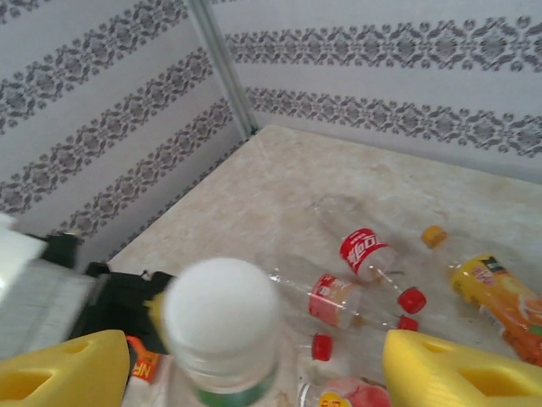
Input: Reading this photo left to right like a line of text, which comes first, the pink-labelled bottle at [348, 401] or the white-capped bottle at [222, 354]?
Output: the white-capped bottle
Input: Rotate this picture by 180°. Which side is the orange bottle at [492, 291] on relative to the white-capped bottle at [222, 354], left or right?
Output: left
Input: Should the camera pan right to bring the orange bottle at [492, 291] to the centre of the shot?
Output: yes
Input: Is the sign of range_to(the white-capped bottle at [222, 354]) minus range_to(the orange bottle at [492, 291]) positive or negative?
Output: negative
